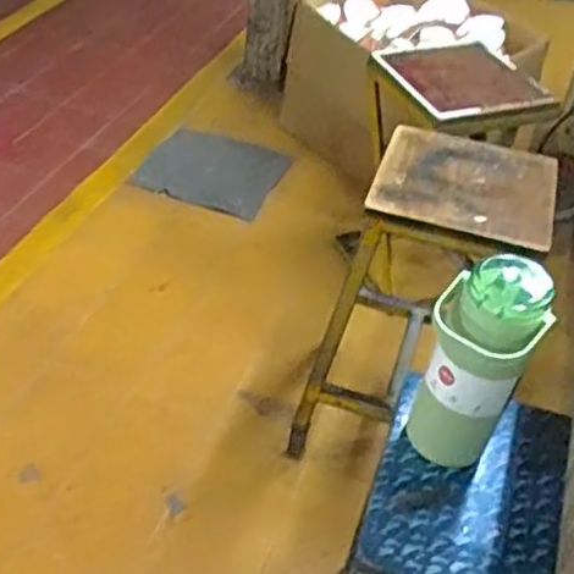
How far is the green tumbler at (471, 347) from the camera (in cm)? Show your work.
Endpoints: (528, 258), (418, 454)
True span: about 24.9 cm
Apparent span = sqrt((528 - 418)^2 + (454 - 258)^2) = 225 px
Focal length: about 770 px
Distance = focal length * true span / apparent span = 770 * 24.9 / 225 = 85.2 cm
